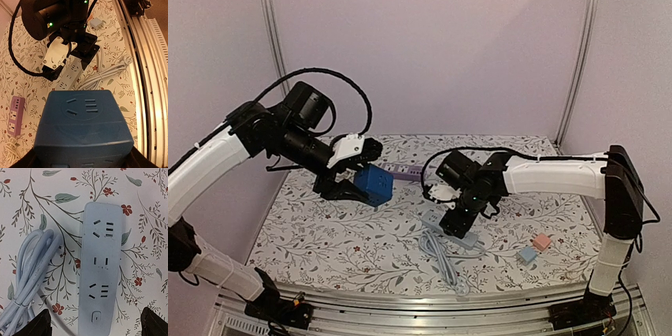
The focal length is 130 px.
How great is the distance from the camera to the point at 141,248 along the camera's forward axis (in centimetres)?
16.8

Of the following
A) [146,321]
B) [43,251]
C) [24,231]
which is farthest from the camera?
[24,231]

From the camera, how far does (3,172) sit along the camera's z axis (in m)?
0.144

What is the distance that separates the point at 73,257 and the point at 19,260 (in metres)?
0.069

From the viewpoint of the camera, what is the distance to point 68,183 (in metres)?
0.153

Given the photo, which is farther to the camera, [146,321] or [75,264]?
[75,264]

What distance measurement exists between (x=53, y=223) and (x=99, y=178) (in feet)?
0.291

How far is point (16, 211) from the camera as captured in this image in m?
0.152

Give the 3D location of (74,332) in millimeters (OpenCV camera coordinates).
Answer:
(-17, 125, 173)

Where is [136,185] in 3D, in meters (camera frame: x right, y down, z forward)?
(0.075, -0.098, 0.159)

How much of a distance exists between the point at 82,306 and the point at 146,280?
0.102m

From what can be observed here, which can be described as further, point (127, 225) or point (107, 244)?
point (127, 225)

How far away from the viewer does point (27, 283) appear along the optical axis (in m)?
0.125

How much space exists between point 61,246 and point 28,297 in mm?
75

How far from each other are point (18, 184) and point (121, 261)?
0.593 ft

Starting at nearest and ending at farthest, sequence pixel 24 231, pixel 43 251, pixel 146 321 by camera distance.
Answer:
pixel 146 321
pixel 43 251
pixel 24 231

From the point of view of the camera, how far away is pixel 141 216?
16.4 centimetres

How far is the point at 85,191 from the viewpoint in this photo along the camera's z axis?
156mm

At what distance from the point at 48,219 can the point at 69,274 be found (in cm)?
7.6

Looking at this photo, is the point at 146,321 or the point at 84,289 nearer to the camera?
the point at 146,321

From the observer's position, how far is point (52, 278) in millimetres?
163

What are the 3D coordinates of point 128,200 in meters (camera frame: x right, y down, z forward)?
(0.061, -0.072, 0.160)

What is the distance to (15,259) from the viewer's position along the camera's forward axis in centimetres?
15.8
